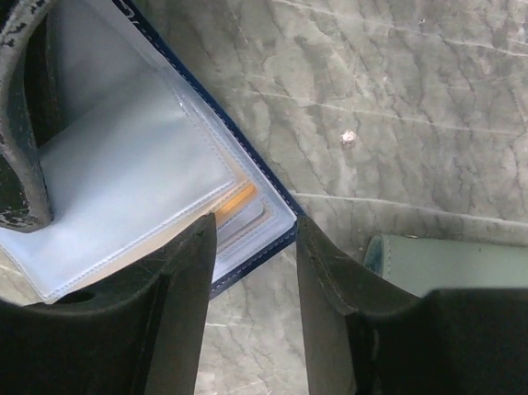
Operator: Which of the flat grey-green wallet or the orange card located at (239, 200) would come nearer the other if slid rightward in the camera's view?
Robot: the orange card
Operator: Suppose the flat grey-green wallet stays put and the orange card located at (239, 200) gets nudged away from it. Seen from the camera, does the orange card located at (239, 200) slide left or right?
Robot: left
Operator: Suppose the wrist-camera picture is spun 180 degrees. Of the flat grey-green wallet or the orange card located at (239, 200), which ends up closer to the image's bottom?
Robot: the orange card
